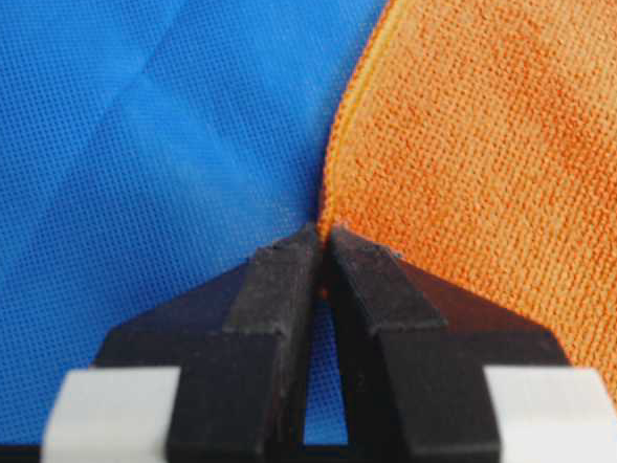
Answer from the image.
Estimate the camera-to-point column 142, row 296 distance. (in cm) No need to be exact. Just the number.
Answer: 16
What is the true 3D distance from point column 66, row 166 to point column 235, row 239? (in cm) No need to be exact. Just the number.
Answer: 5
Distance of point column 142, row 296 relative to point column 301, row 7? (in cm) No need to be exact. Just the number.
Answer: 8
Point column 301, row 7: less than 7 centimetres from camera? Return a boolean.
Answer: False
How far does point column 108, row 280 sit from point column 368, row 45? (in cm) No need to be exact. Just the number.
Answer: 9
